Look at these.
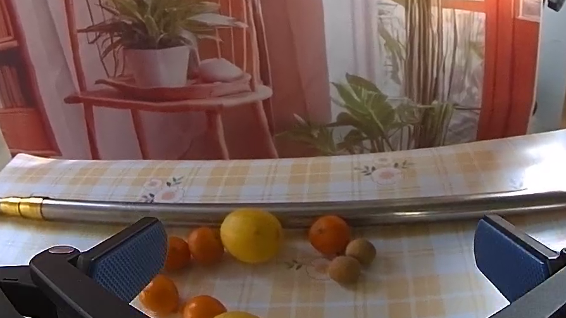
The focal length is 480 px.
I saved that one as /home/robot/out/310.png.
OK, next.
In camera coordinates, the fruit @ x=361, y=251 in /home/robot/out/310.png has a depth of 42.9 cm.
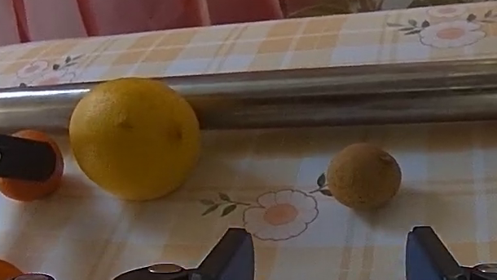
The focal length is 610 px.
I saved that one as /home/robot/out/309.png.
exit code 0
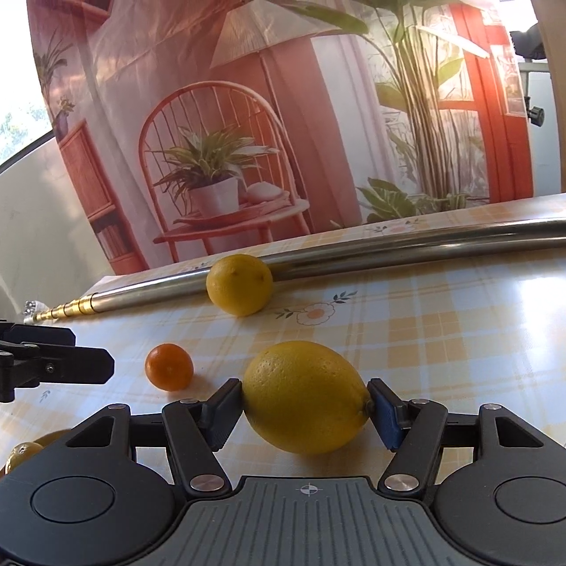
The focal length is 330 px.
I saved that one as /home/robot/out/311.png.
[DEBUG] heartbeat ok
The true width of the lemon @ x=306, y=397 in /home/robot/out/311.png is 5.1 cm.
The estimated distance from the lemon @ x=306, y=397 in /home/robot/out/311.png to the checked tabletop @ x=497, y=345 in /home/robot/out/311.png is 13.3 cm.
